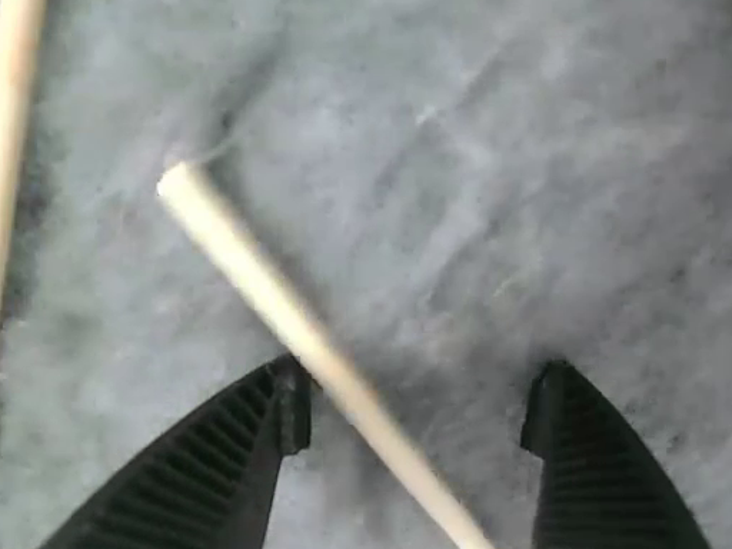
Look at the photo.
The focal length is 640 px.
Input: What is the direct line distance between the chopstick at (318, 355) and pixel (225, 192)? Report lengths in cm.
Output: The distance is about 3 centimetres.
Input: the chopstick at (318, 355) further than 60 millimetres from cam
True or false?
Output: true
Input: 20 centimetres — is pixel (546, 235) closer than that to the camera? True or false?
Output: true
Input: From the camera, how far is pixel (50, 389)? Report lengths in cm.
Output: Roughly 12 centimetres.
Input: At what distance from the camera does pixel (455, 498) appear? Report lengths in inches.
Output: Estimated at 5 inches.
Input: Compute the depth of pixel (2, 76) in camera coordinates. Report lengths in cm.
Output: I'd say 9 centimetres.
